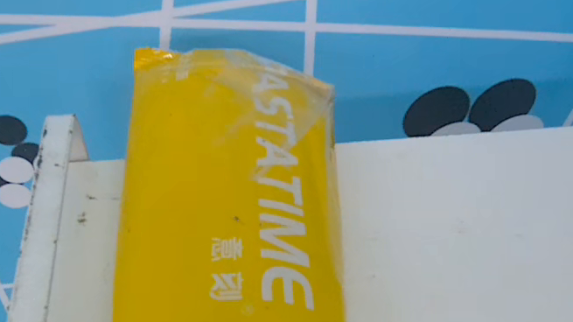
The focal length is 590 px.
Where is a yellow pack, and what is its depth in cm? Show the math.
Pixel: (228, 213)
Endpoints: (121, 208), (336, 214)
Size in pixels = √((336 - 121)² + (214 - 208)²) = 215 px
Real size ≈ 7.2 cm
Depth = focal length × real size / size in pixels = 590 × 7.2 / 215 = 19.8 cm
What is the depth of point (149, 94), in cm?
23.8
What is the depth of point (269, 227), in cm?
18.3
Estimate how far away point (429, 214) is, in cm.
22.6
